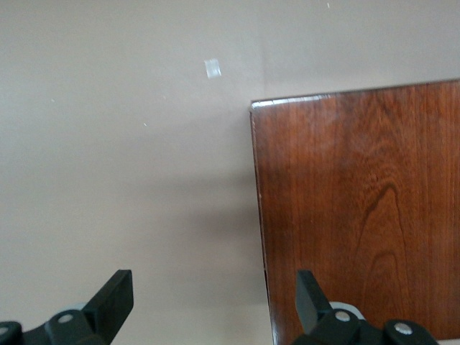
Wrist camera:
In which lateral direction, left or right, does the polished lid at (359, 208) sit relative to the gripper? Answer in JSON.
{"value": "right"}
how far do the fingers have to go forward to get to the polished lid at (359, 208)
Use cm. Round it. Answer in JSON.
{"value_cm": 18}
